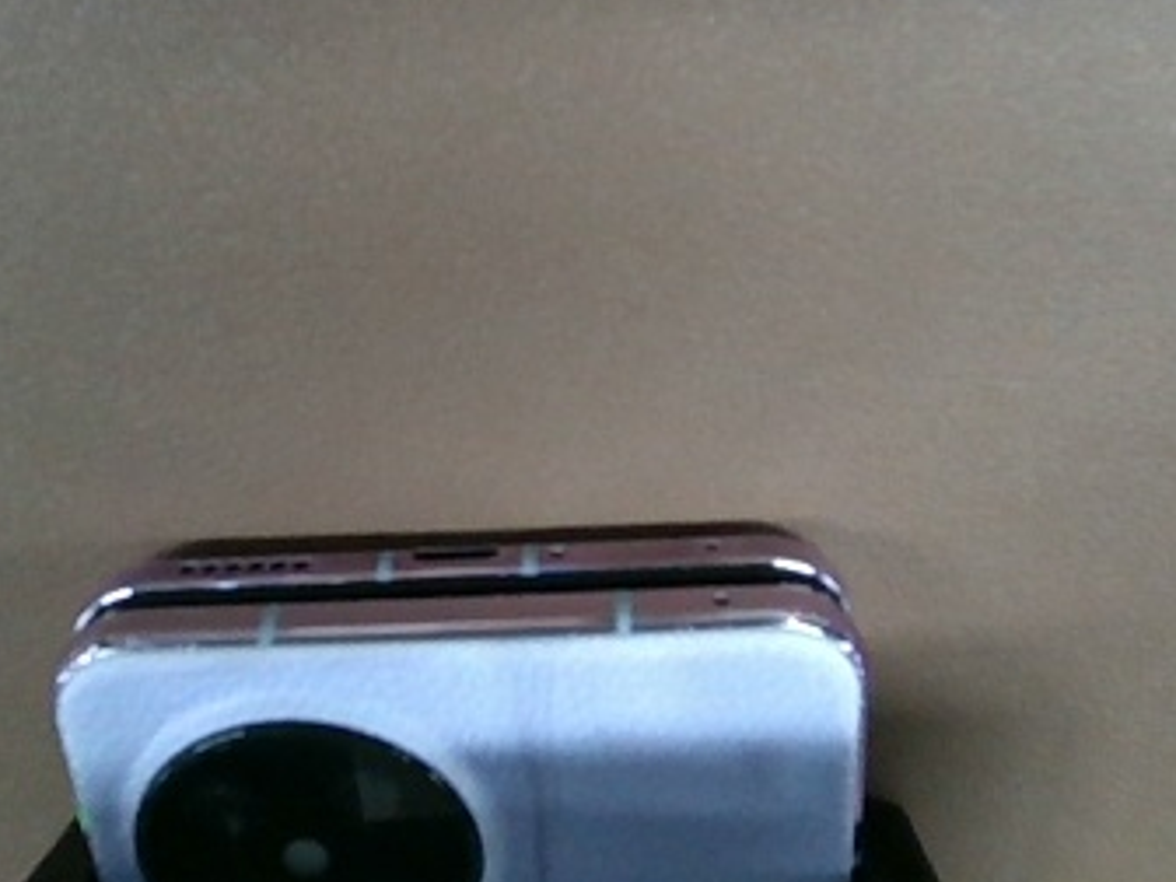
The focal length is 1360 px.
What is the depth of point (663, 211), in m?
0.117
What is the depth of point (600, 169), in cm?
11.6
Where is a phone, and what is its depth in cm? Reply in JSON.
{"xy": [474, 876], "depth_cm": 12.7}
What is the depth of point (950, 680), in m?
0.137
